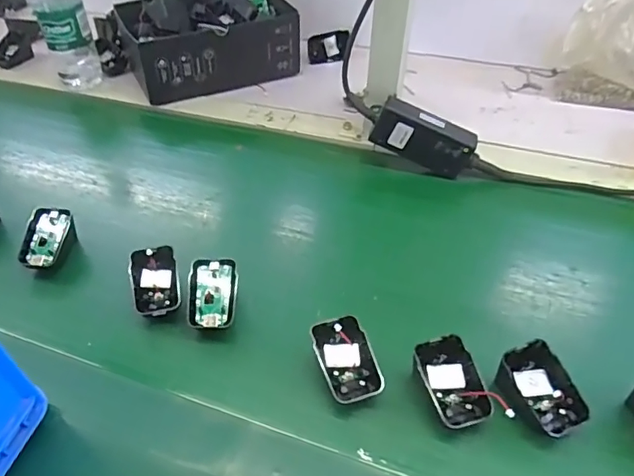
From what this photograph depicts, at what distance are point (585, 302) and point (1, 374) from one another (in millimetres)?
505

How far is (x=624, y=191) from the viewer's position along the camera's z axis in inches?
24.71

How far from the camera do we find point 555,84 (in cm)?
83.3

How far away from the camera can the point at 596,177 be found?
648 mm

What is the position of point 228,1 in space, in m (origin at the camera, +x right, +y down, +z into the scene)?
(-0.141, -0.365, 0.835)

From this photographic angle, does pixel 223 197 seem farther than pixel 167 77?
No

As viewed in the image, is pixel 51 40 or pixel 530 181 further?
pixel 51 40

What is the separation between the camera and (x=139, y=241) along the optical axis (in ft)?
1.872

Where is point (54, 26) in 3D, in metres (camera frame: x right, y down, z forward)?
(-0.378, -0.302, 0.744)

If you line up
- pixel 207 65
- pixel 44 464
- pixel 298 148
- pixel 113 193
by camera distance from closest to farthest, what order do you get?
pixel 44 464, pixel 113 193, pixel 298 148, pixel 207 65

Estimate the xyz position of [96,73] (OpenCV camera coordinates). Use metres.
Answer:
(-0.353, -0.261, 0.828)

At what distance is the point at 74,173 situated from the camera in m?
0.660

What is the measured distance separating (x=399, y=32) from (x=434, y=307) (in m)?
0.376

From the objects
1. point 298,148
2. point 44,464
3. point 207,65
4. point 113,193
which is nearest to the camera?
point 44,464

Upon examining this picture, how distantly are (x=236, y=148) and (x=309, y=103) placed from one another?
13.8cm

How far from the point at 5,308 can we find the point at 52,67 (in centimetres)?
49.0

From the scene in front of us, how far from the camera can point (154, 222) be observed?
591mm

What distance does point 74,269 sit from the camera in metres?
0.554

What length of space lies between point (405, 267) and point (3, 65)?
76.1 cm

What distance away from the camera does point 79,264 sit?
55.9 cm

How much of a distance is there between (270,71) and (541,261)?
1.569 feet

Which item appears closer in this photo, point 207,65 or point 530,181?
point 530,181

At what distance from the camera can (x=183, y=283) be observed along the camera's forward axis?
1.607 feet
